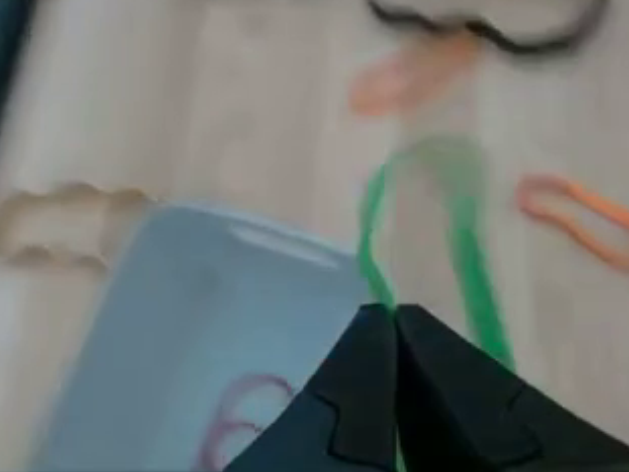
1. Tell me the distance from the viewpoint to the spot at pixel x=621, y=359.
1. 29 centimetres
2. 17 centimetres
3. 5 centimetres
4. 10 centimetres
1
2. Q: distance between the spot at pixel x=516, y=438 and the spot at pixel x=124, y=264?
1. 42 centimetres
2. 27 centimetres
2
3. What is the distance between the camera and the spot at pixel x=286, y=454?
1. 6 centimetres
2. 3 centimetres
1
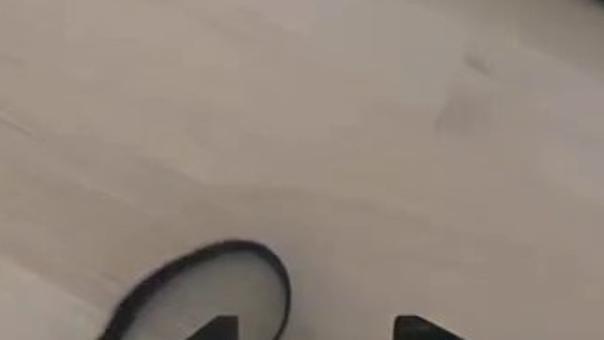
4. Tell me the distance from the viewpoint to the spot at pixel x=551, y=302.
1. 26 centimetres
2. 17 centimetres
2
5. Q: distance between the spot at pixel x=48, y=85 and the spot at pixel x=176, y=54?
1. 4 centimetres
2. 3 centimetres
1
6. What is the distance between the camera and the spot at pixel x=508, y=215?
1. 8 centimetres
2. 12 centimetres
3. 18 centimetres
4. 28 centimetres
3
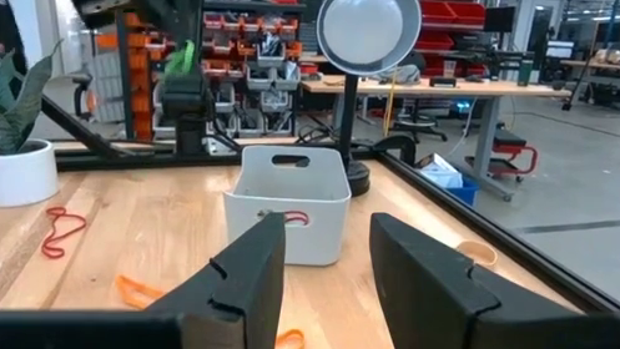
7. Tell me the distance from the viewpoint to the spot at pixel x=220, y=332.
1. 1 centimetre
2. 2 centimetres
3. 9 centimetres
4. 5 centimetres
4
8. Q: distance between the spot at pixel x=588, y=163 and the spot at pixel x=181, y=30?
1. 429 centimetres
2. 196 centimetres
1
9. What is the distance between the camera and the spot at pixel x=181, y=30?
1. 41 centimetres
2. 26 centimetres
1
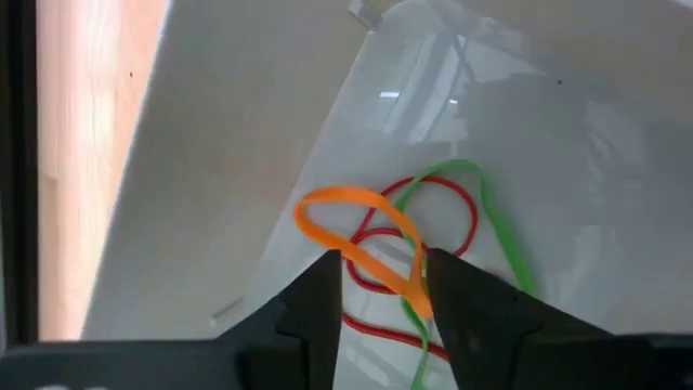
10. Tell me the distance from the viewpoint to the spot at pixel x=510, y=296.
1. 3 centimetres
2. 7 centimetres
3. 4 centimetres
4. 5 centimetres
2
11. Q: distance between the spot at pixel x=235, y=68 and the spot at pixel x=631, y=351?
1. 9 centimetres
2. 14 centimetres
3. 21 centimetres
1
12. What is the distance between the camera and the spot at pixel x=235, y=68?
1. 4 centimetres
2. 9 centimetres
3. 17 centimetres
4. 35 centimetres
2
